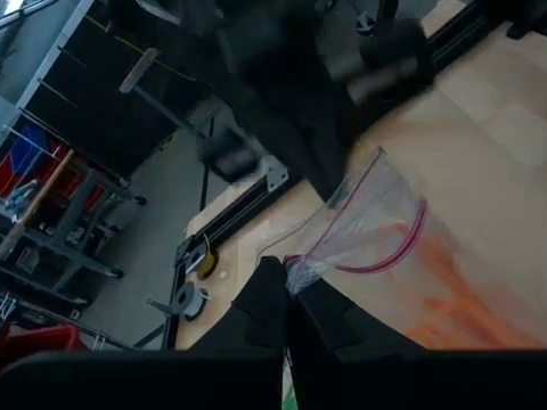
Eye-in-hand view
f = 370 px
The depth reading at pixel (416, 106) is fifty-seven centimetres.
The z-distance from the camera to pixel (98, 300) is three hundred thirty-eight centimetres.
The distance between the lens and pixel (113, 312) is two hundred ninety-five centimetres.
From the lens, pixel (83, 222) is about three hundred sixty-four centimetres away.
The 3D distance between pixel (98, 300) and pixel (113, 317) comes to fifty-nine centimetres.
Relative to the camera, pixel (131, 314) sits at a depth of two hundred sixty-eight centimetres.
